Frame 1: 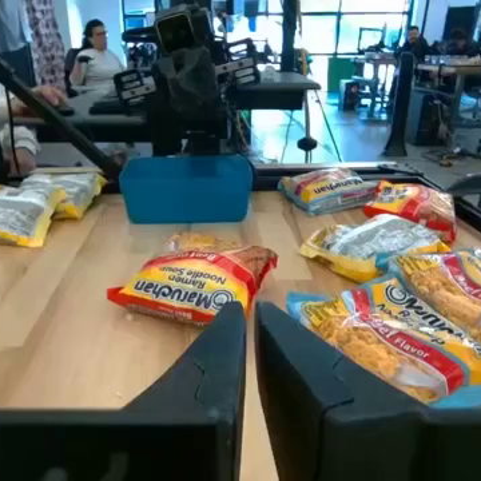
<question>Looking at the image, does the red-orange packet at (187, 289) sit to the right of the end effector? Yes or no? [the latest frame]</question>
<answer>no</answer>
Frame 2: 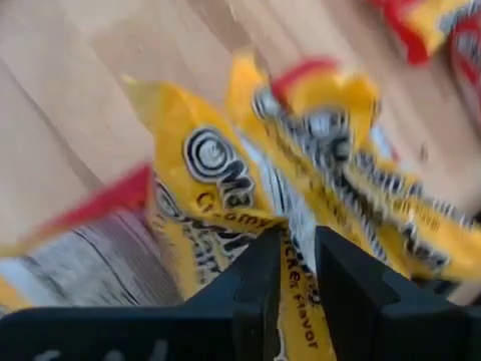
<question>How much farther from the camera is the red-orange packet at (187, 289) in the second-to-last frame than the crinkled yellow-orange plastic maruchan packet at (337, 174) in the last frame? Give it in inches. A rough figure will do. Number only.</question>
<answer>10</answer>
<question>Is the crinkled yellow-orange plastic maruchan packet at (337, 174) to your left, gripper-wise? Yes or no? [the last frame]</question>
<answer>no</answer>
